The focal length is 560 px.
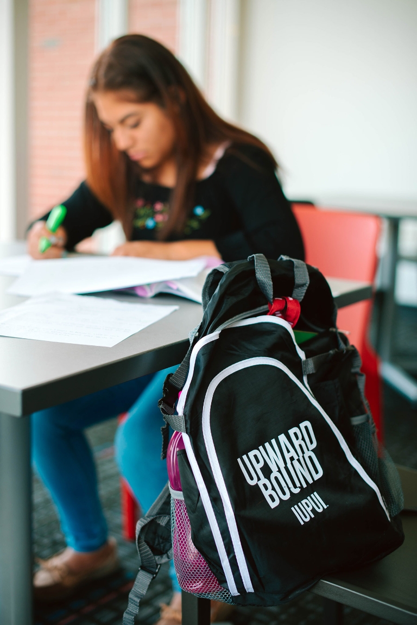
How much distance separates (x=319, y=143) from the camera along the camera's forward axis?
13.9 feet

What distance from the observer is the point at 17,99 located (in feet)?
6.51

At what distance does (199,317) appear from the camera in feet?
2.48

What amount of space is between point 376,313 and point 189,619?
3440 mm

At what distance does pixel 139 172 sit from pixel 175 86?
24 cm

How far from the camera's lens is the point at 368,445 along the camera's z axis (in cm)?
67

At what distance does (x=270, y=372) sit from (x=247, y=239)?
2.10 ft

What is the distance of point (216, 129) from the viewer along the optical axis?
137cm

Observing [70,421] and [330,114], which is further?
[330,114]

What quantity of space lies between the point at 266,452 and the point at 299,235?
0.67m

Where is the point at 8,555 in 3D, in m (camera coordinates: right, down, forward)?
(-0.25, 0.31, 0.70)

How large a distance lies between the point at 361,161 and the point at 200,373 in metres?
3.91

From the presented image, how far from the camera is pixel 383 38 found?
3871 millimetres

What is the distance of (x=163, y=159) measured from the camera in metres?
1.39

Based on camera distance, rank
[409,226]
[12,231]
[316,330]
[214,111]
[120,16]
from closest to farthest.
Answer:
[316,330] → [214,111] → [12,231] → [120,16] → [409,226]

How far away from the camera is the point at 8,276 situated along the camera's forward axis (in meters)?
1.00

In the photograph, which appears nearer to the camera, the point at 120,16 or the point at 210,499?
the point at 210,499

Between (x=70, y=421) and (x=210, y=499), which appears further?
(x=70, y=421)

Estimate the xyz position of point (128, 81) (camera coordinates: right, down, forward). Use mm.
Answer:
(-173, -499, 1208)

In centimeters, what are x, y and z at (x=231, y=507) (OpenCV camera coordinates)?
(2, 19, 55)

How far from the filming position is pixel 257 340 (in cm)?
61

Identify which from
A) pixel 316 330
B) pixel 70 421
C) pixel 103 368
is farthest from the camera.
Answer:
pixel 70 421

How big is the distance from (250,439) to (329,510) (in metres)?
0.12
